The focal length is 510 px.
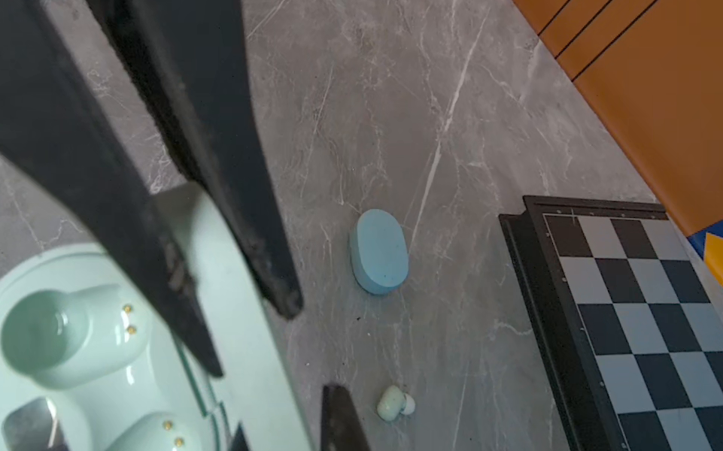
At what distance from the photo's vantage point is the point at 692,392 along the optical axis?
1.450 ft

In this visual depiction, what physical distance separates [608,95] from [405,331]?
0.403m

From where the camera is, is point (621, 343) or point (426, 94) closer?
point (621, 343)

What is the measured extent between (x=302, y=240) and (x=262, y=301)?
0.324 meters

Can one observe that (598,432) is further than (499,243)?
No

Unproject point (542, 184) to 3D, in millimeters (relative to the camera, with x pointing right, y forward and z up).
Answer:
(176, 533, 43)

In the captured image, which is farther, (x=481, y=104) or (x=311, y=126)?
(x=481, y=104)

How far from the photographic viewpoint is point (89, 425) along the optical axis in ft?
0.316

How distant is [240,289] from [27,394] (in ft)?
0.165

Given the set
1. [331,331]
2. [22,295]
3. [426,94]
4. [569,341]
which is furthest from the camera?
[426,94]

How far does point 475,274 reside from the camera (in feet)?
1.501

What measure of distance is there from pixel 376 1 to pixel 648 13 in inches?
11.52

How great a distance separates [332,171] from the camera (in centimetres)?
44.4

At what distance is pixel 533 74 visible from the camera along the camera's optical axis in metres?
0.605

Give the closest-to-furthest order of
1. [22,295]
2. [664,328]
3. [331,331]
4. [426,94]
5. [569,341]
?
[22,295] < [331,331] < [569,341] < [664,328] < [426,94]

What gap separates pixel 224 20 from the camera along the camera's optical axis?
0.064m

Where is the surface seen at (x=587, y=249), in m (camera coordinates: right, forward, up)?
(0.186, 0.465, -0.013)

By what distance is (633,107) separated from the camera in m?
0.606

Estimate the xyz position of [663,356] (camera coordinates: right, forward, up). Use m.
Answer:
(0.227, 0.447, -0.088)

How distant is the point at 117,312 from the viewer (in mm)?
101

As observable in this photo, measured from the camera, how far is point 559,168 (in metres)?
0.552

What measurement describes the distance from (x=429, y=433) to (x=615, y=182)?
1.117ft

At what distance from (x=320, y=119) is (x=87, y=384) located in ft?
1.262
